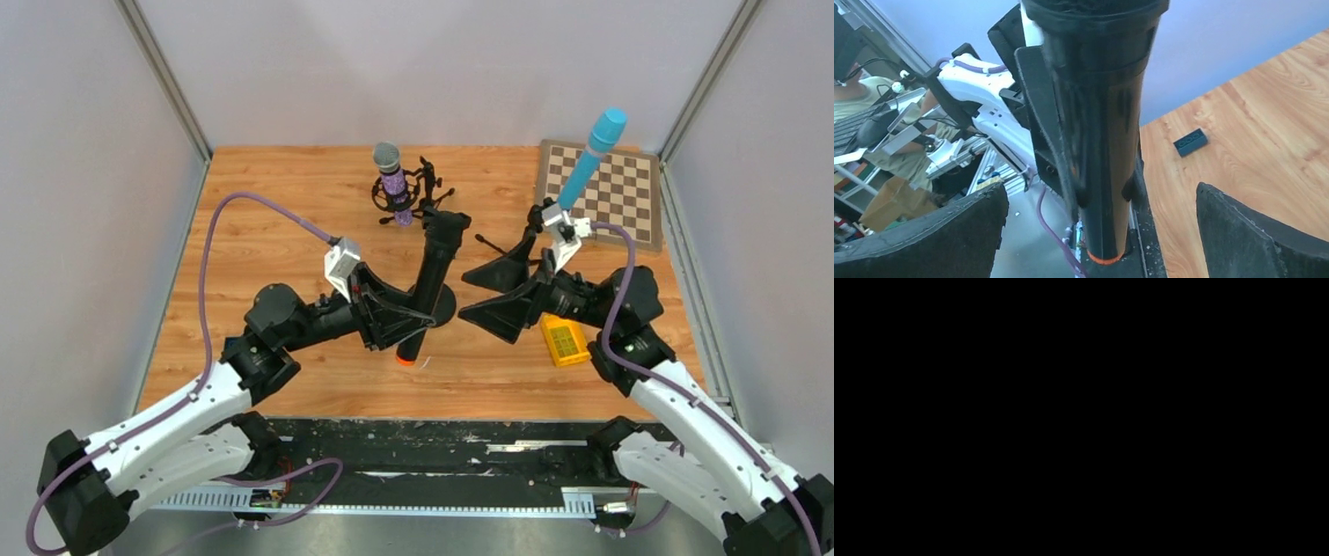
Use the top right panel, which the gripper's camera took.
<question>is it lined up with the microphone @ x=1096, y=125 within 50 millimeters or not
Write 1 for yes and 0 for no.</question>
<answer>1</answer>
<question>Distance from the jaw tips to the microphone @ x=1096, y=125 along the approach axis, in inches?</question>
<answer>Around 0.5 inches</answer>
